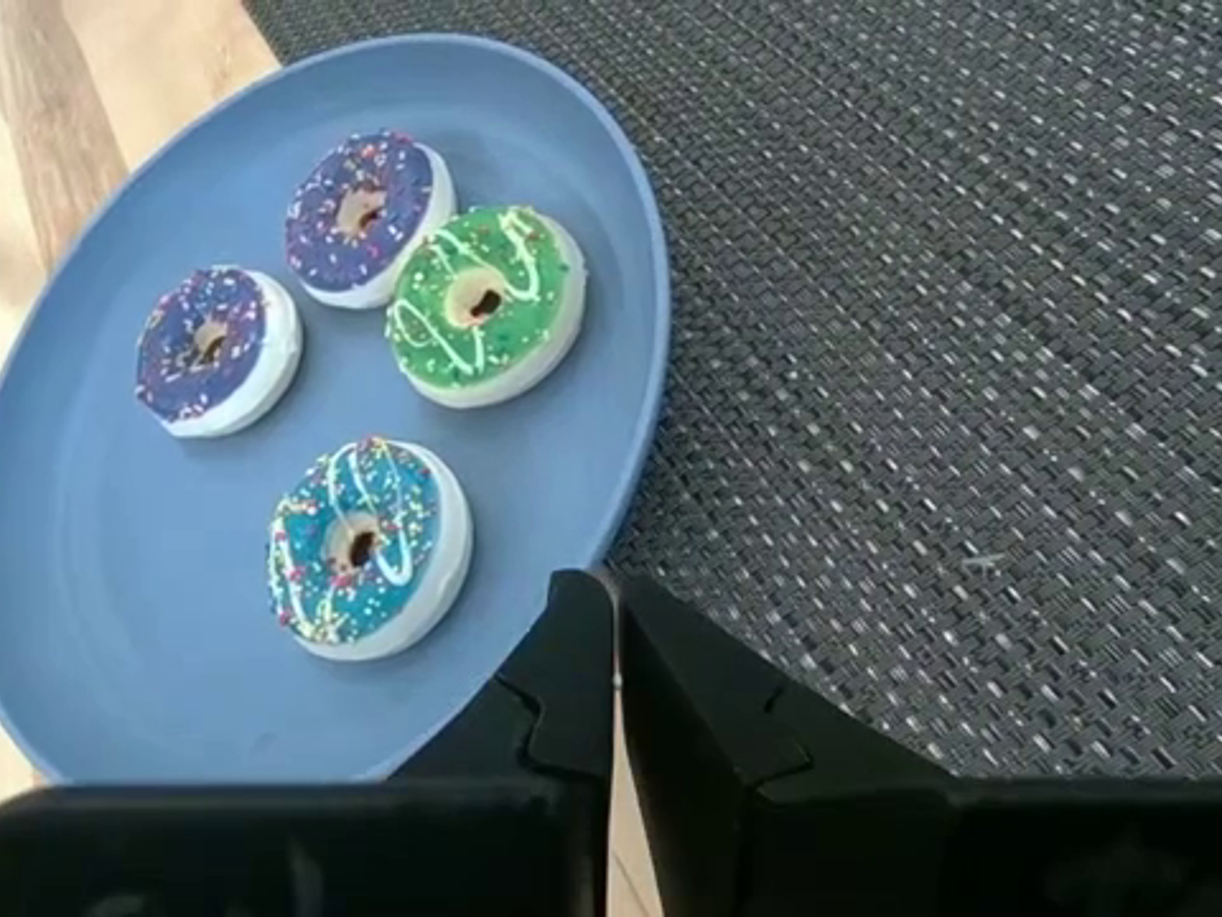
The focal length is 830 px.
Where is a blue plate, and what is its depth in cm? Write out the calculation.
Pixel: (154, 683)
Edges: (18, 741), (605, 111)
Size in pixels = sqrt((605 - 18)^2 + (741 - 111)^2) = 861 px
Physical size ≈ 18.7 cm
Depth = focal length * physical size / size in pixels = 830 * 18.7 / 861 = 18.0 cm
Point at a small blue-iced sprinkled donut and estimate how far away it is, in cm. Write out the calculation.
Pixel: (372, 520)
Edges: (369, 439), (369, 658)
Size in pixels = 658 - 439 = 219 px
Physical size ≈ 4.8 cm
Depth = focal length * physical size / size in pixels = 830 * 4.8 / 219 = 18.2 cm
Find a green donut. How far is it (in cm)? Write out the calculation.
Pixel: (487, 306)
Edges: (406, 375), (568, 236)
Size in pixels = sqrt((568 - 406)^2 + (375 - 236)^2) = 213 px
Physical size ≈ 4.8 cm
Depth = focal length * physical size / size in pixels = 830 * 4.8 / 213 = 18.7 cm
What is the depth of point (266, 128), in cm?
24.3
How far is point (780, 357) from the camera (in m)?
0.17
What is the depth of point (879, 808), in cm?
4.2
